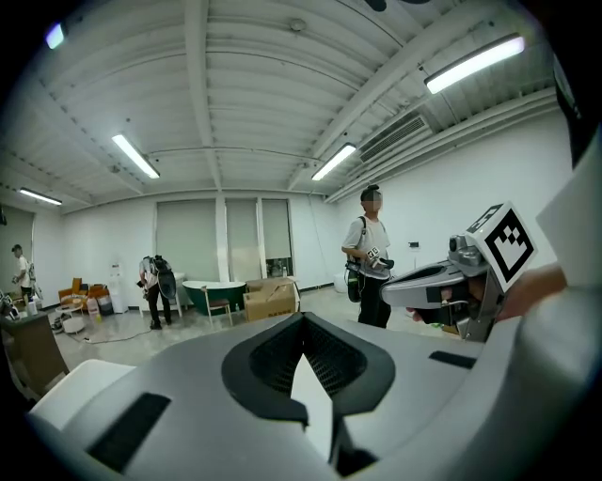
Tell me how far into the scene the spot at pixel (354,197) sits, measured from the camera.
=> about 3.76 m
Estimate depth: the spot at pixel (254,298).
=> about 2.15 m
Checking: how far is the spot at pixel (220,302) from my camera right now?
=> about 2.06 m
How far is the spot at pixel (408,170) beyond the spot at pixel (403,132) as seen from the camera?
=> about 0.70 m
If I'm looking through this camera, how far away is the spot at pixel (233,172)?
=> about 2.79 m
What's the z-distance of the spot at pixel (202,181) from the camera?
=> about 2.84 m
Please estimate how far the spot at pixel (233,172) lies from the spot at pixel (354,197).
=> about 3.15 m
